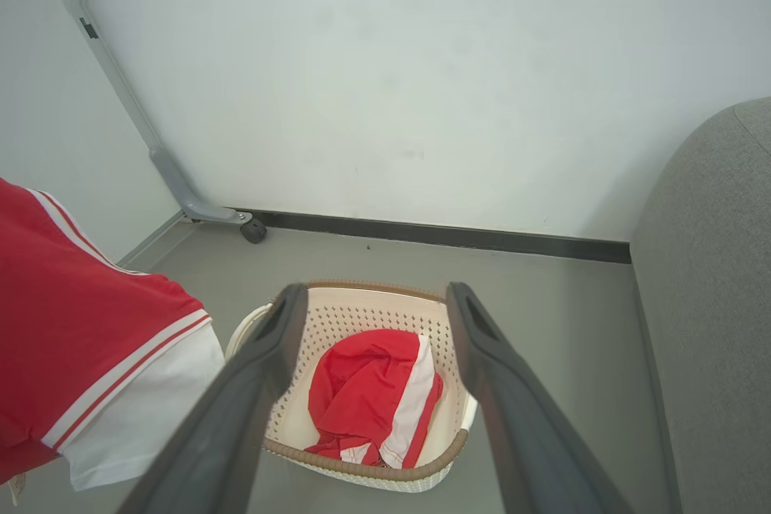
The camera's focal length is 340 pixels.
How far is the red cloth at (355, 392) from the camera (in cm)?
51.0
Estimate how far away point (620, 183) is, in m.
0.53
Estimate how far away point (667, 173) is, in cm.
42.8
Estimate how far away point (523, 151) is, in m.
0.55
